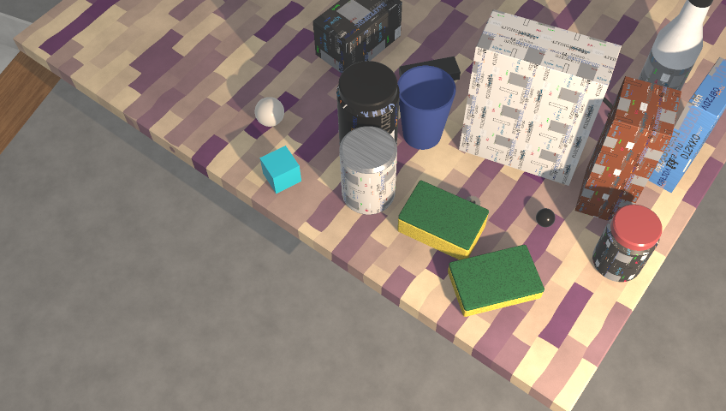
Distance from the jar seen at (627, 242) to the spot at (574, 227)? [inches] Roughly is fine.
5 in

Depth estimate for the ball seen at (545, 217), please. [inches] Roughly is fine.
41 in

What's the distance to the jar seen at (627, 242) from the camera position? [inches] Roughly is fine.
37 in

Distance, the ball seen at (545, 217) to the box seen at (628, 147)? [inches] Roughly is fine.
6 in

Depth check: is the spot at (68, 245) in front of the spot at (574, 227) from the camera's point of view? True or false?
false

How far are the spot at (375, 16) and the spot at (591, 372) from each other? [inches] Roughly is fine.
23 in

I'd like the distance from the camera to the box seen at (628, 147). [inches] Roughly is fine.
37 in

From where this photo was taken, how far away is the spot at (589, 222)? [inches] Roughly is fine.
42 in

